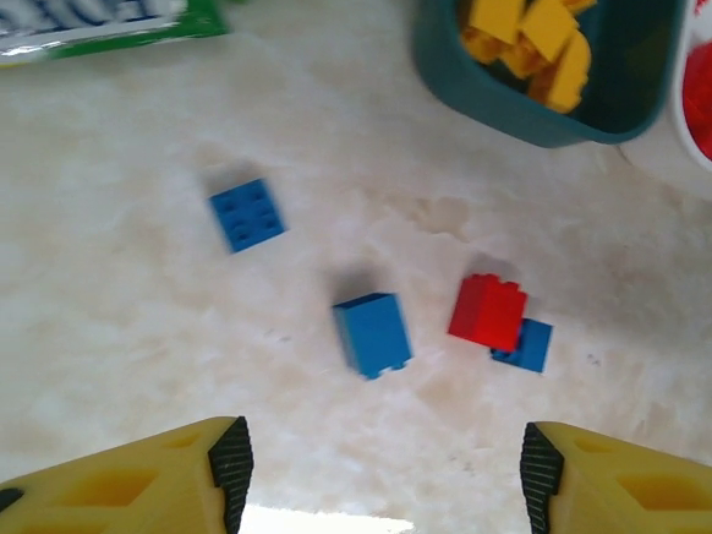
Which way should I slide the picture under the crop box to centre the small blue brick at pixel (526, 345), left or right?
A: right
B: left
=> B: left
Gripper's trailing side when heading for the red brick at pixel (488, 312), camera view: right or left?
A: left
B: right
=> A: left
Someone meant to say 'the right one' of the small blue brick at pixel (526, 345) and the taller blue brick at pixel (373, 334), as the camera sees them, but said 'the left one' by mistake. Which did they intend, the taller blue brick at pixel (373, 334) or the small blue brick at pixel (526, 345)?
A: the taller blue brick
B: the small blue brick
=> B: the small blue brick
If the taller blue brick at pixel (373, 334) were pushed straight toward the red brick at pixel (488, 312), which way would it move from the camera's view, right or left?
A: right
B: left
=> A: right
